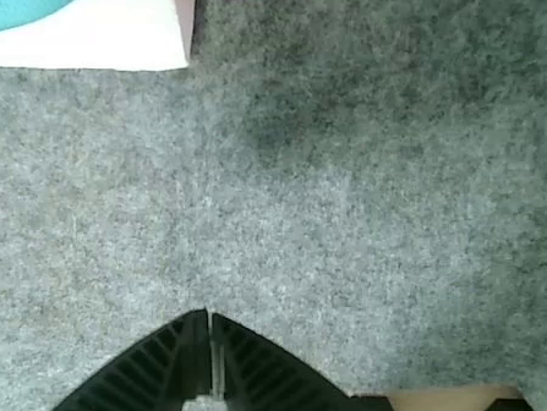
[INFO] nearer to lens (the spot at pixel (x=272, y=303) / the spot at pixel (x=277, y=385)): the spot at pixel (x=277, y=385)
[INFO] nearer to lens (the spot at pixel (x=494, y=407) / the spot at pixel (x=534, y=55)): the spot at pixel (x=534, y=55)
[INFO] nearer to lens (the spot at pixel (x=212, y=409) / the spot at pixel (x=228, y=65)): the spot at pixel (x=228, y=65)
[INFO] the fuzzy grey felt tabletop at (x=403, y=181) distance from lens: 6.8 inches
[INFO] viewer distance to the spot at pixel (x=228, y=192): 6.7 inches
